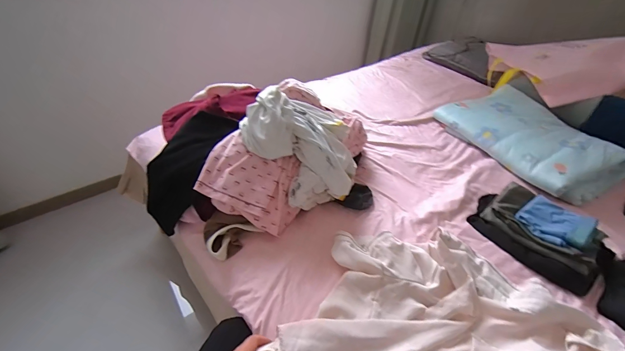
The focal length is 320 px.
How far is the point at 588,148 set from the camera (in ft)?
3.08

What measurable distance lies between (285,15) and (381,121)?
3.322 feet

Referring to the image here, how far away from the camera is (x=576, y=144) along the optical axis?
959 millimetres

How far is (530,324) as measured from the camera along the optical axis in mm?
606

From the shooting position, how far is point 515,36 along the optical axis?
181.2 centimetres

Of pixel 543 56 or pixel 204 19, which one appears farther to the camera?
pixel 204 19

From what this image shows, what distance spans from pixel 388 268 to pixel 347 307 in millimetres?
115

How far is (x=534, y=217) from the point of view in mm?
782

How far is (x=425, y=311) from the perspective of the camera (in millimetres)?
614

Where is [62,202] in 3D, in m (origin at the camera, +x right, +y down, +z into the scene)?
(-1.139, 0.121, 1.441)

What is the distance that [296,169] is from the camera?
0.76m

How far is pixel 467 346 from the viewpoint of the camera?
57.5cm

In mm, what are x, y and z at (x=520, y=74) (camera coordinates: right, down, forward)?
(813, -397, 1236)

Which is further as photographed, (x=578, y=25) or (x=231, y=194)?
(x=578, y=25)

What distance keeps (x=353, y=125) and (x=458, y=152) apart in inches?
15.85

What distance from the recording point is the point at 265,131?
0.70m

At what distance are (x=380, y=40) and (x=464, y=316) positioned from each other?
71.70 inches

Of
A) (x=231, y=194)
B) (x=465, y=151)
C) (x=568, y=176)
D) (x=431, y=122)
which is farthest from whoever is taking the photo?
(x=431, y=122)

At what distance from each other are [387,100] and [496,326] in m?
0.93

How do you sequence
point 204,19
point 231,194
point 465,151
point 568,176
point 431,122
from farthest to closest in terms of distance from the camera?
point 204,19 > point 431,122 > point 465,151 > point 568,176 > point 231,194

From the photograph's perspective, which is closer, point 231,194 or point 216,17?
point 231,194

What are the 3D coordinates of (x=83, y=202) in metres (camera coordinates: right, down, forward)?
(-1.099, 0.130, 1.512)

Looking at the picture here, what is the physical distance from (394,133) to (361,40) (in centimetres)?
119.4
